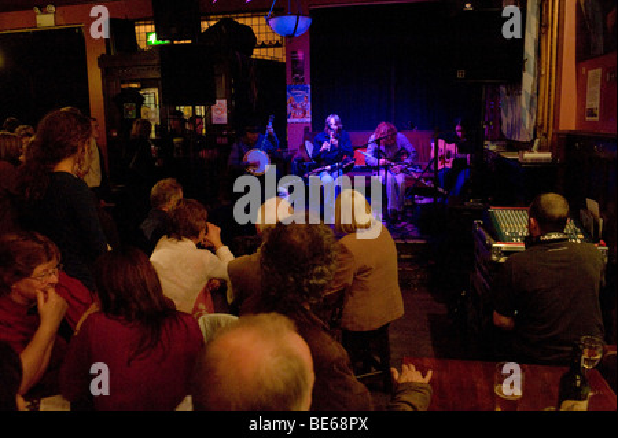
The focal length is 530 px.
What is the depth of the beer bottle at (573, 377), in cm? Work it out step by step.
Edges: (578, 343), (572, 410)
Actual size ~ 20.3 cm
Size in pixels = sqrt((578 - 572)**2 + (410 - 343)**2) = 67 px
Distance from the camera = focal length * actual size / size in pixels = 530 * 20.3 / 67 = 160.6 cm
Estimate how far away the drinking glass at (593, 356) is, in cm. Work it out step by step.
Edges: (587, 336), (587, 371)
Actual size ~ 11.1 cm
Size in pixels = 371 - 336 = 35 px
Distance from the camera = focal length * actual size / size in pixels = 530 * 11.1 / 35 = 168.1 cm
